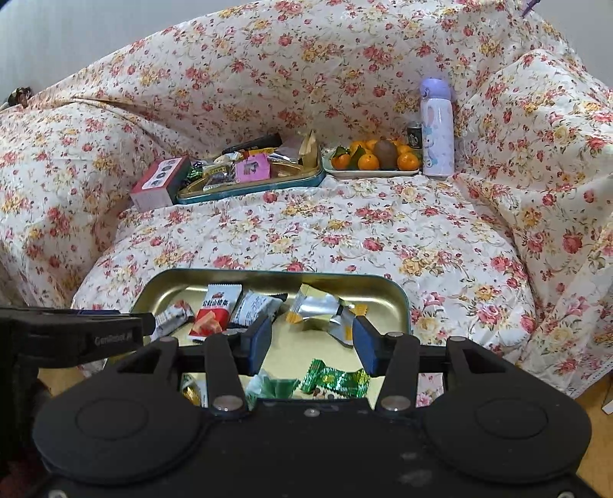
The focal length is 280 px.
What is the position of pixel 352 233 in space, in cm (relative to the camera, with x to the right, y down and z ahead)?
(5.5, -2.5, 40.5)

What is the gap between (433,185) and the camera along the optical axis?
1.558 ft

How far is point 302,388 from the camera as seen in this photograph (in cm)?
23.5

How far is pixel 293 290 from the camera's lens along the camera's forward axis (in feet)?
1.044

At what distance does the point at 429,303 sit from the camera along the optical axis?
0.290m

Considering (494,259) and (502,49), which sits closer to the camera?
(494,259)

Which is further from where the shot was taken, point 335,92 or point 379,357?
point 335,92

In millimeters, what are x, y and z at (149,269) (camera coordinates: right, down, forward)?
(-258, 30, 397)

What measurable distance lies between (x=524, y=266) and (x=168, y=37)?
31.37 inches

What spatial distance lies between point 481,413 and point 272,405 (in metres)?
0.046

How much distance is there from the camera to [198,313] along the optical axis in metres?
0.309

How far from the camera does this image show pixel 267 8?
1.377ft

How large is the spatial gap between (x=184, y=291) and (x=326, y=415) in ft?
1.112

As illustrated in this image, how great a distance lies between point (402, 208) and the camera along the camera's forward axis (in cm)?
44.0

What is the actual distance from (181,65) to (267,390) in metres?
0.637

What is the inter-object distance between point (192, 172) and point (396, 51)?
1.600ft

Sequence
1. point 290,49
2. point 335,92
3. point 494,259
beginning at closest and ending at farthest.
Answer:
point 494,259
point 290,49
point 335,92

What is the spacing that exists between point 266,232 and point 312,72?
1.141 ft

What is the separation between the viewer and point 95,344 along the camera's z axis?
10.1cm

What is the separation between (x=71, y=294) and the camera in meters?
0.413

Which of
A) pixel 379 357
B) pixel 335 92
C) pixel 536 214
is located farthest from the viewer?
pixel 335 92

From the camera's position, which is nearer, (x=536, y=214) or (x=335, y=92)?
(x=536, y=214)

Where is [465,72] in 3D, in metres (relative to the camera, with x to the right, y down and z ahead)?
(0.299, -0.353, 0.428)
